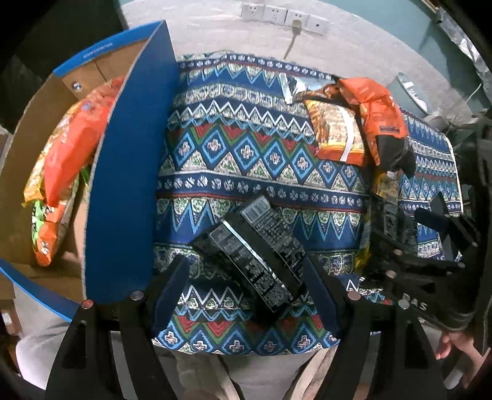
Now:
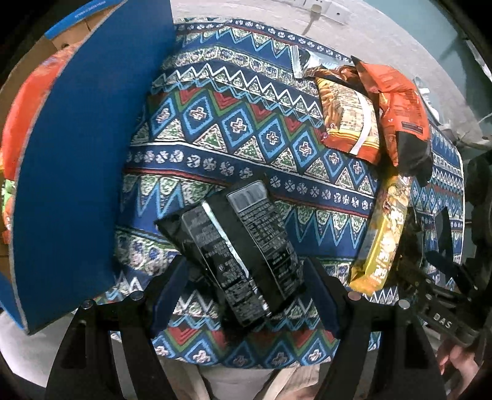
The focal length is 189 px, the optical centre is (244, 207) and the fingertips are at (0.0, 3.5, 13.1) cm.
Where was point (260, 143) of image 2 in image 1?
[266, 164]
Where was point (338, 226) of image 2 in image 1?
[338, 223]
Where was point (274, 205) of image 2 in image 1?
[278, 212]
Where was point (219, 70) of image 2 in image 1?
[224, 105]
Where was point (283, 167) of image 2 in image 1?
[286, 181]
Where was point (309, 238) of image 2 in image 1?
[315, 236]
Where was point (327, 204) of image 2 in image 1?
[327, 206]
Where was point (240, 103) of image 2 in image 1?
[246, 133]
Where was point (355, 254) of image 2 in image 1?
[357, 245]
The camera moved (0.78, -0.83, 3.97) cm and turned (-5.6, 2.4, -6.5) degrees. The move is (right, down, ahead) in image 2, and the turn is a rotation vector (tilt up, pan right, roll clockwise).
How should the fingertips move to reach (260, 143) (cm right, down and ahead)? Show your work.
Same point in image 1: (266, 164)
Lens distortion: small
Corrected for the turn = (266, 164) rotated by (5.6, -2.4, 6.5) degrees = (264, 147)
Disparity in x = 264 - 260 = 4 px, too small to triangulate
Depth by eye ~ 16.0 cm
Right of the camera ~ 1.4 cm
Down from the camera ~ -5.7 cm
From the fingertips = (right, down, depth) - fingertips = (1.4, -5.7, 16.0) - (0.0, 3.5, 13.1) = (1.4, -9.2, 2.9) cm
Between the fingers? no
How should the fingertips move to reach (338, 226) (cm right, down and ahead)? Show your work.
Same point in image 1: (338, 223)
Lens distortion: too large to triangulate
Depth by eye ~ 17.6 cm
Right of the camera ~ 9.6 cm
Down from the camera ~ 1.9 cm
From the fingertips = (right, down, depth) - fingertips = (9.6, 1.9, 17.6) - (0.0, 3.5, 13.1) = (9.6, -1.6, 4.5) cm
Between the fingers? no
